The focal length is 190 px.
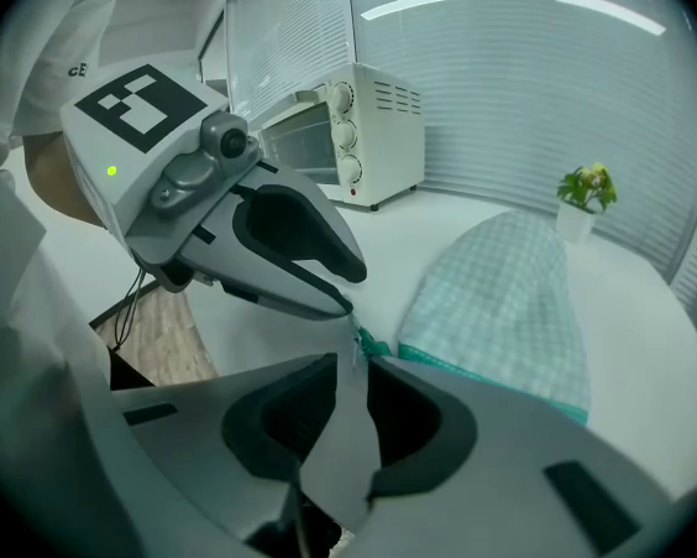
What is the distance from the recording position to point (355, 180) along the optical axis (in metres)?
0.303

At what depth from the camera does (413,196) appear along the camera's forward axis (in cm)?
45.1

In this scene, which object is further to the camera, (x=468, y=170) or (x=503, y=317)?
(x=468, y=170)

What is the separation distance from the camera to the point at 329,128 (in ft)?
0.861

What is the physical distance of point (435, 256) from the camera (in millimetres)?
224

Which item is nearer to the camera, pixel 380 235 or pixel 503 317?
pixel 503 317

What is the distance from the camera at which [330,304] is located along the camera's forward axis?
0.110m

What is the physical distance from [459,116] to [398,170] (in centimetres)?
22.8

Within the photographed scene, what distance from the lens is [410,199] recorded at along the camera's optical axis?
1.401 feet

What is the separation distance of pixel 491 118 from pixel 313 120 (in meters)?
0.409

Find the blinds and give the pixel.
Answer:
(512, 78)

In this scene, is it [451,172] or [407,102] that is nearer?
[407,102]

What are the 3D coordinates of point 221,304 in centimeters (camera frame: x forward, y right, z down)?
(19.8, -15.0, 3.2)

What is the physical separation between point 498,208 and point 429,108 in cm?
31.3

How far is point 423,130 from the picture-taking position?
35.9 centimetres

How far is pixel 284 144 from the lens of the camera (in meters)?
0.364

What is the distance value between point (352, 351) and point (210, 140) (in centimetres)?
16.3

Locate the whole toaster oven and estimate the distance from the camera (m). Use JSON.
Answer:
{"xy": [342, 139], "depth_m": 0.252}

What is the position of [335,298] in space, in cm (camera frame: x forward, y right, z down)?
(11.2, -0.8, 1.2)
